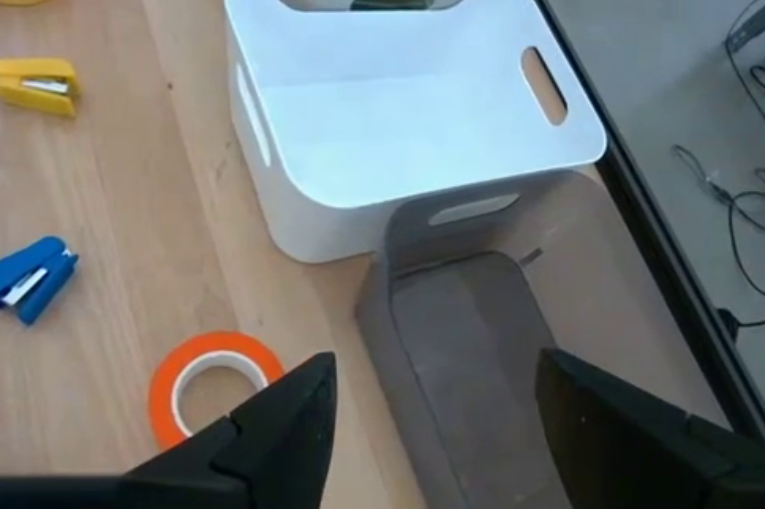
> Which way along the left-right axis of the frame is the hand from the stapler at (24, 279)?
right
> On the screen, to get to the white bin at (389, 114), which vertical direction does the orange tape roll at (231, 350) need to take?
up
> Picture the gripper moving 0.048 metres forward the way it points: would its fingertips end up past the stapler at (24, 279)?
nope
> To get to the stapler at (24, 279), which way along the depth axis does the white bin at (389, 114) move, closer to the camera or farther from it?
closer
> Considering only horizontal position, should the orange tape roll at (231, 350) be moved right or left to be centred in the frame?
right
> If the white bin at (389, 114) were pushed to the orange tape roll at (231, 350), would it move closer to the viewer or farther from the viewer?
closer
> Measured against the orange tape roll at (231, 350), does the white bin at (389, 114) sit left or right in the frame?
right
